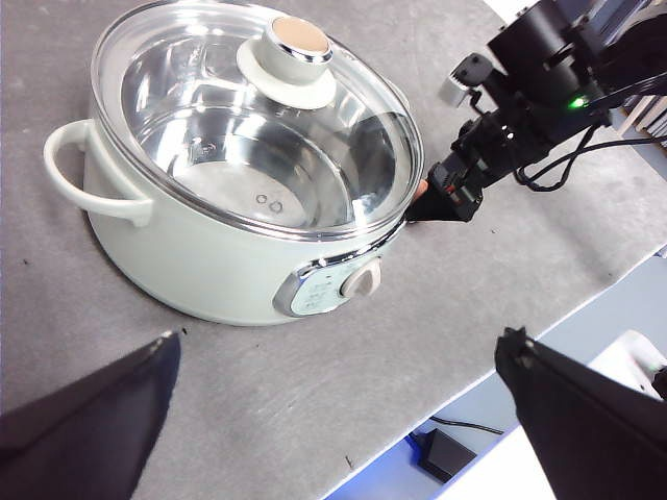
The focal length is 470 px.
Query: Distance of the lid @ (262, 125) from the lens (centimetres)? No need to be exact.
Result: The depth is 45 cm.
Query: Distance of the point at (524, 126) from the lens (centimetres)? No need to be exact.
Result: The depth is 42 cm.
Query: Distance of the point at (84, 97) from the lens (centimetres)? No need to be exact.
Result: The depth is 46 cm.
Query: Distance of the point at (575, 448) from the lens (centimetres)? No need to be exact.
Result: The depth is 10 cm.
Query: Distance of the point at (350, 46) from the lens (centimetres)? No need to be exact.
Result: The depth is 73 cm.
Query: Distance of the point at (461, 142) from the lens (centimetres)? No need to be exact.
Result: The depth is 47 cm.
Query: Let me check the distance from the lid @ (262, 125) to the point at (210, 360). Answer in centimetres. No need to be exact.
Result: roughly 22 cm
